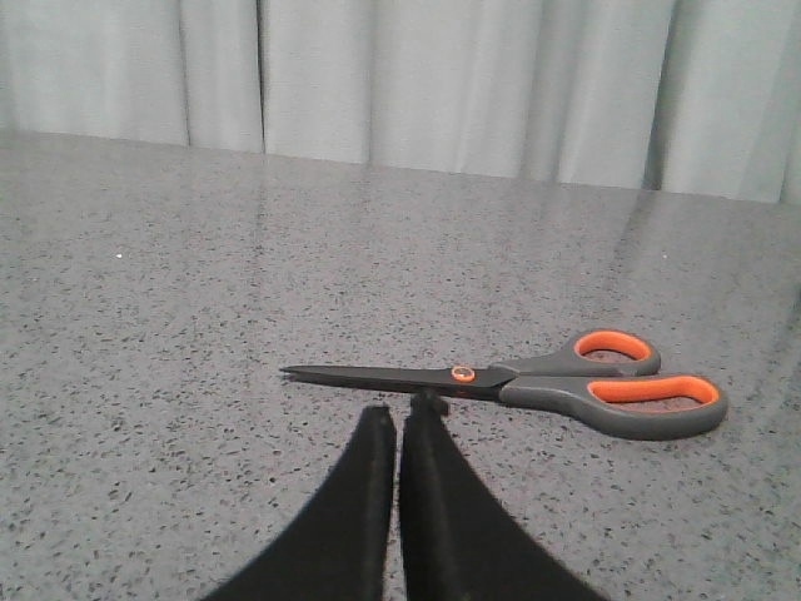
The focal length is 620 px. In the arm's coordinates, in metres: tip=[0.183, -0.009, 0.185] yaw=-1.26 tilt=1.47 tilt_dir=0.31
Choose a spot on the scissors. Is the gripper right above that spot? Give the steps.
Scissors: pixel (526, 383)
Where the gripper would land: below the image
Offset right in the image ≈ 0.066 m
Offset up in the image ≈ 0.137 m
Image right, in the arm's axes = (cos(yaw), sin(yaw)) = (cos(-1.26), sin(-1.26)) = (0.306, -0.952)
Image up, in the arm's axes = (-sin(yaw), cos(yaw)) = (0.952, 0.306)
Move = offset right * image right + offset up * image up = 0.066 * (0.306, -0.952) + 0.137 * (0.952, 0.306) = (0.151, -0.021) m
Target = tip + move = (0.183, -0.009) + (0.151, -0.021) = (0.334, -0.030) m
Length of the move = sqrt(0.151^2 + (-0.021)^2) = 0.152 m
Lined up (within 0.02 m)? 0.152 >= 0.02, so no
